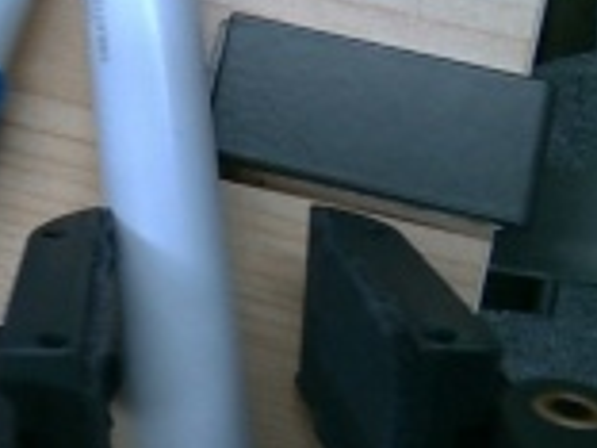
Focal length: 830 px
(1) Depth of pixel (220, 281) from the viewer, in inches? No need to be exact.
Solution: I'd estimate 3 in.
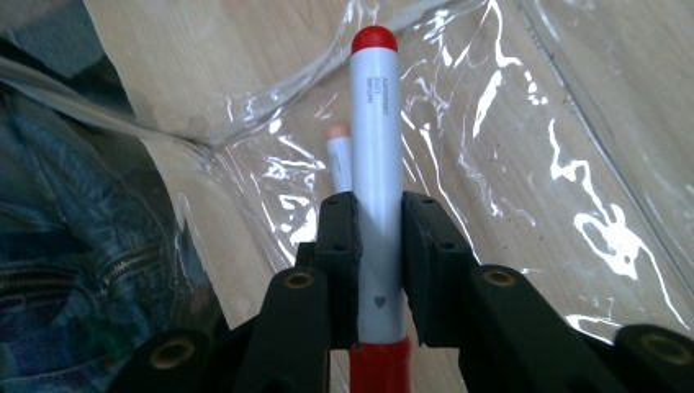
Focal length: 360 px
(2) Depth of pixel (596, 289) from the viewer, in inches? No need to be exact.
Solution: I'd estimate 7 in.
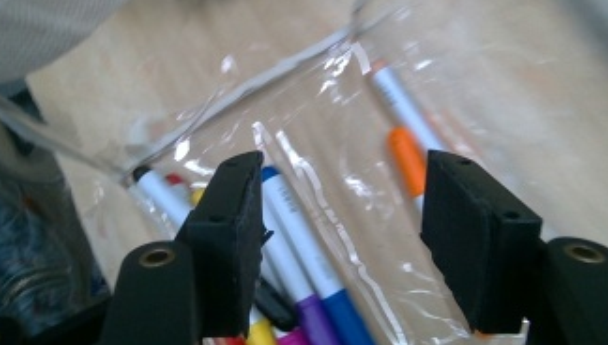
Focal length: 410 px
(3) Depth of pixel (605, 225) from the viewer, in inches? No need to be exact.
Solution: I'd estimate 10 in.
